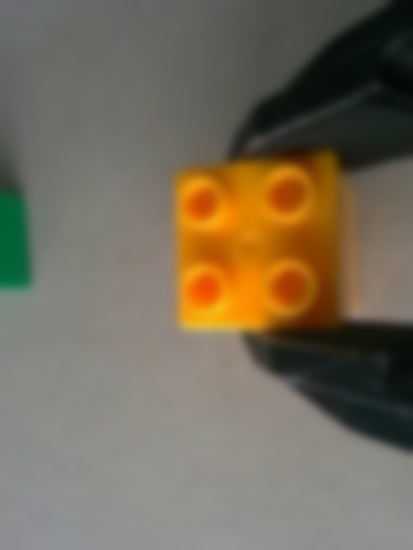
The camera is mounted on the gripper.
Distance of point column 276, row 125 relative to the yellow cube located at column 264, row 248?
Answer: 2.2 cm
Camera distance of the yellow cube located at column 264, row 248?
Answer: 8.0 cm
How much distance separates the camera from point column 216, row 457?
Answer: 13.7 cm
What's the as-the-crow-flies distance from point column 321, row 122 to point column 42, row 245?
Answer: 13.1 cm
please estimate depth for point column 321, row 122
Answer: 6.6 cm
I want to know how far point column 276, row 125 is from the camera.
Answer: 7.3 cm
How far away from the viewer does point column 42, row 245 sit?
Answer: 16.7 cm
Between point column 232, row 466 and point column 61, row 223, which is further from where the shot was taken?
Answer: point column 61, row 223
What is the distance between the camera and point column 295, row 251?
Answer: 7.8 cm
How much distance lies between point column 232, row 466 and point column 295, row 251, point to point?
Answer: 8.8 cm
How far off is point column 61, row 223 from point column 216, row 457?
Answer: 10.2 cm
